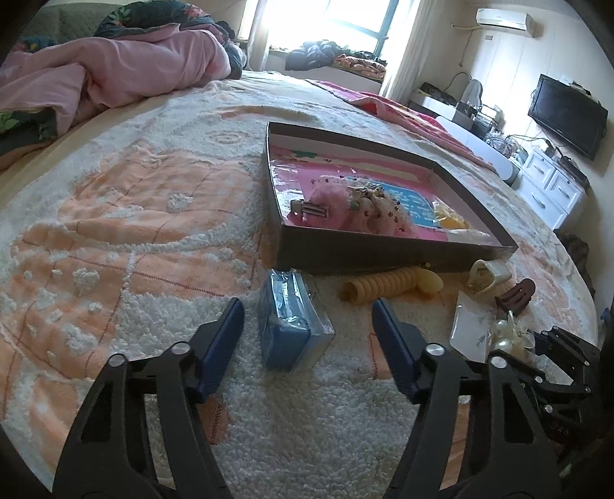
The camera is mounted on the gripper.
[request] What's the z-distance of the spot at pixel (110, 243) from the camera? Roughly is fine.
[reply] That's 0.13 m.
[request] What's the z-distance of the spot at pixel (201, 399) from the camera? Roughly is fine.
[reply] That's 0.06 m.
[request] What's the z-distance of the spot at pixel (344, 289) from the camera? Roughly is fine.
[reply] That's 0.15 m.
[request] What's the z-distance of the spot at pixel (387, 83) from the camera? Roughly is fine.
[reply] That's 2.18 m.
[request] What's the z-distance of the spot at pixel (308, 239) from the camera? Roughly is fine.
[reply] That's 0.14 m.
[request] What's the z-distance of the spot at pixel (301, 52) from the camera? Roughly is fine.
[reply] That's 2.02 m.
